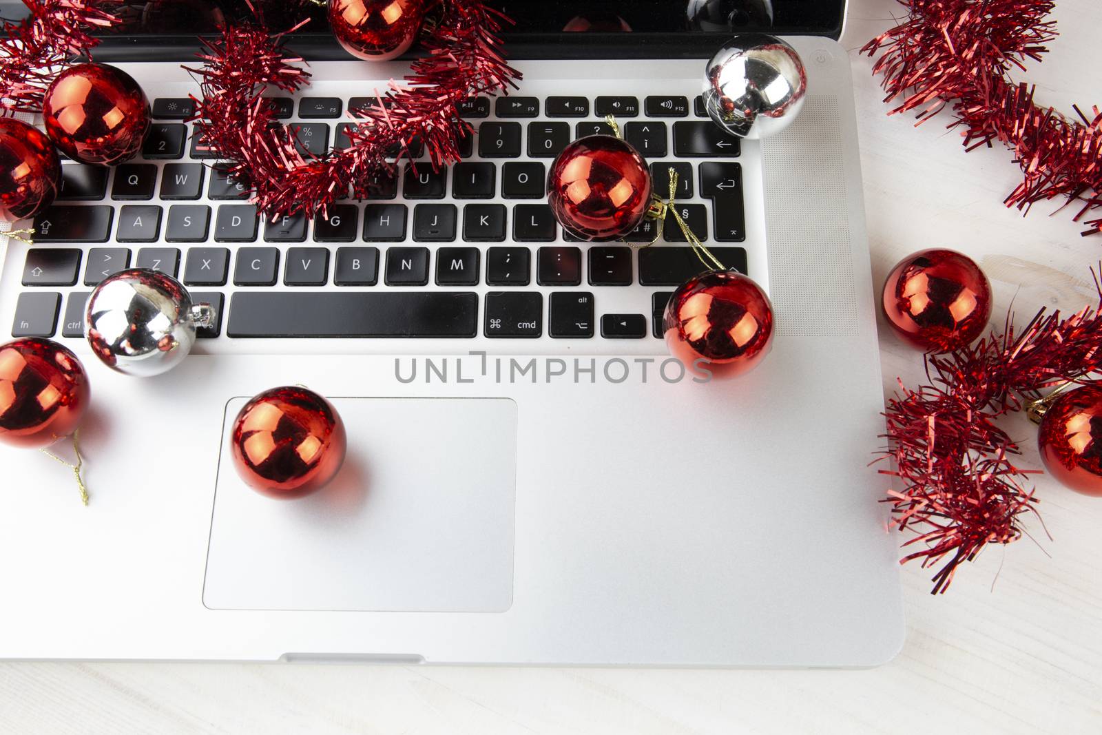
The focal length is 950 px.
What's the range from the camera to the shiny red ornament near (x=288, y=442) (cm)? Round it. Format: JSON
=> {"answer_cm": 32}
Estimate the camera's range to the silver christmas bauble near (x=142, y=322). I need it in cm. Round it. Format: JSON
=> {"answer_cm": 33}
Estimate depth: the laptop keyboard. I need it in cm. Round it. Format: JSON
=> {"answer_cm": 36}
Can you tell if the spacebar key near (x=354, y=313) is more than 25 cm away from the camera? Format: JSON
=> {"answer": true}
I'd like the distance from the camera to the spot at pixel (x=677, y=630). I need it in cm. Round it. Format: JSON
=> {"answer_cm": 32}
